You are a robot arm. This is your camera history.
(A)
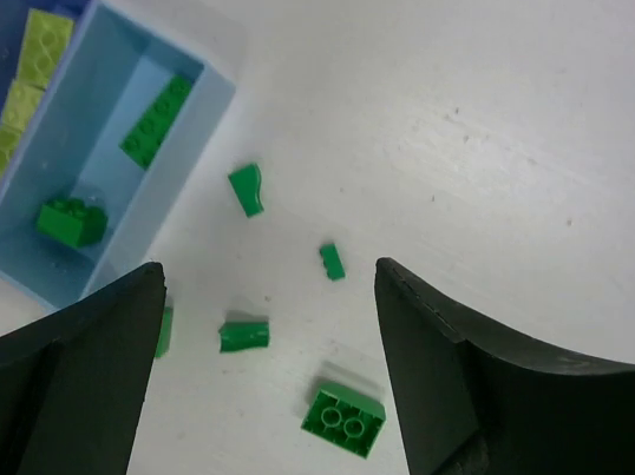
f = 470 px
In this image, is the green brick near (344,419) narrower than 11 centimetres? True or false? True.
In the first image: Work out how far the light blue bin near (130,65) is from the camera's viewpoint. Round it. ~31 centimetres.
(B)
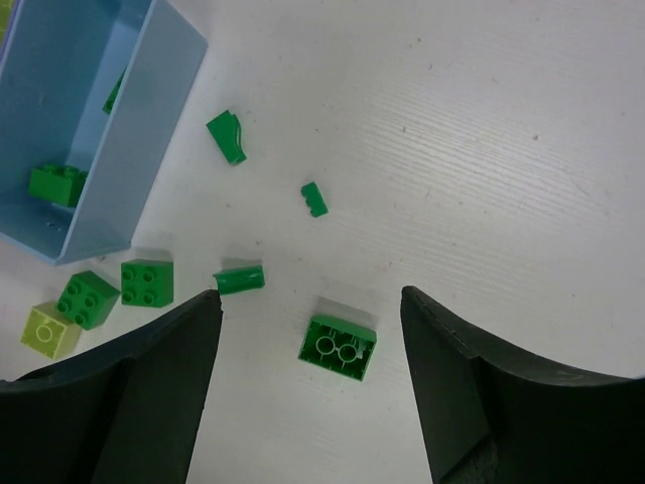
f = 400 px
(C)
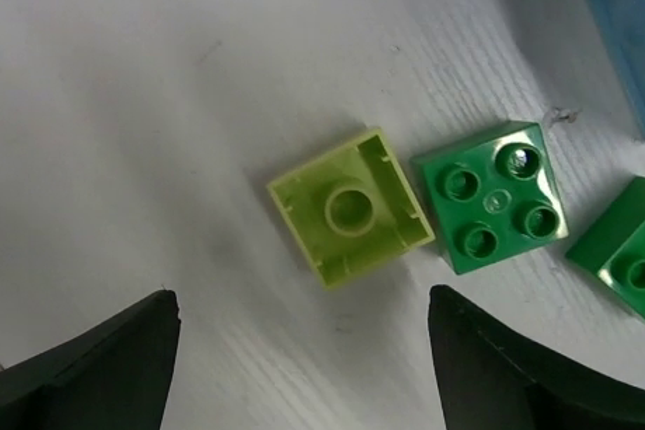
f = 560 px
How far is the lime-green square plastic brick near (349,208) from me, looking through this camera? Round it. ~14 centimetres.
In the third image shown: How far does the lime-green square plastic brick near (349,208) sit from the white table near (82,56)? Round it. ~8 centimetres.
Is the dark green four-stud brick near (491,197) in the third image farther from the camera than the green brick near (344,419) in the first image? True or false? False.
